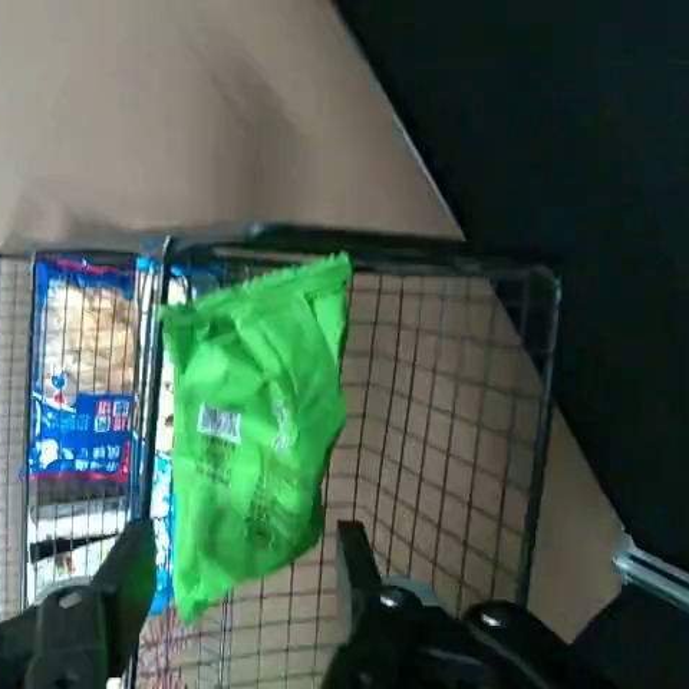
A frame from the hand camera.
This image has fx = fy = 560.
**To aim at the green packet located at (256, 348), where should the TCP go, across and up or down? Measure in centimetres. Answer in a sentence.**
Correction is 0.2 centimeters right and 5.4 centimeters up.

